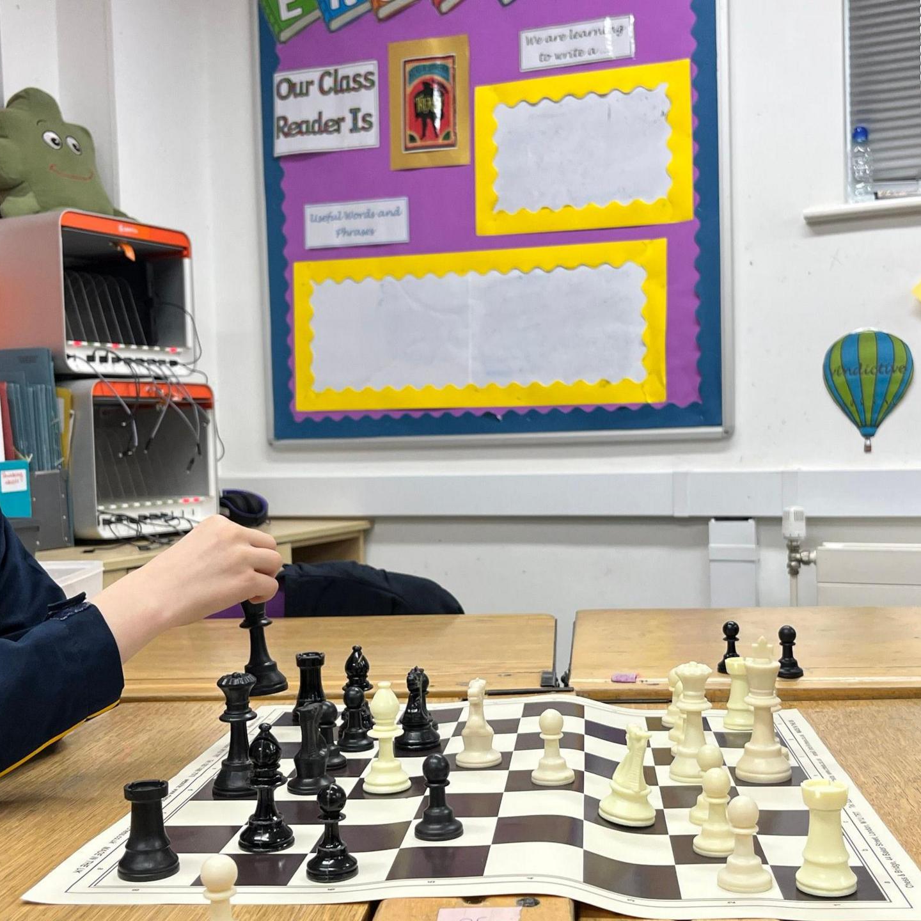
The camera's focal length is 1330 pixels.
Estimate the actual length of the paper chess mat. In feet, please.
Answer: 1.6 feet
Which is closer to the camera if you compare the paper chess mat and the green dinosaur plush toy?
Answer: The paper chess mat
